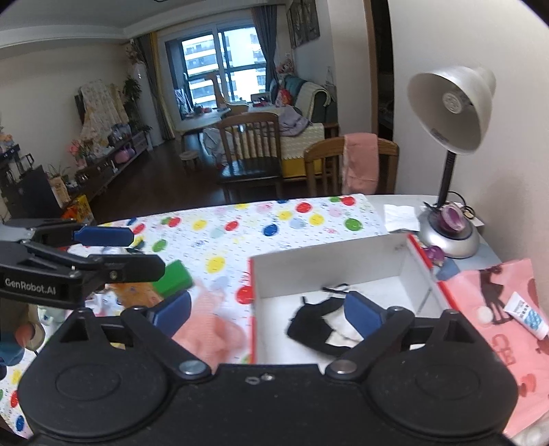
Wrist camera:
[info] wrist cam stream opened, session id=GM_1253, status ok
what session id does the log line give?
GM_1253
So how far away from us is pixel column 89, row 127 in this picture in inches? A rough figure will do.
108 inches
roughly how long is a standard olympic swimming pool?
50 metres
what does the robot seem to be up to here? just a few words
maybe sorting items into a box
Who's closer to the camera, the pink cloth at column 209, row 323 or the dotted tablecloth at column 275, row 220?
The pink cloth
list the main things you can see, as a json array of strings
["black gripper", "white box", "dotted tablecloth", "desk lamp", "wooden chairs", "pink cloth", "window", "curtains"]
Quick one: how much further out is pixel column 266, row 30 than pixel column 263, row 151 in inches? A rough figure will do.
65 inches
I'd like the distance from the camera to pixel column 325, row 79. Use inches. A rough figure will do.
80 inches
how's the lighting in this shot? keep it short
bright, with daylight from the window
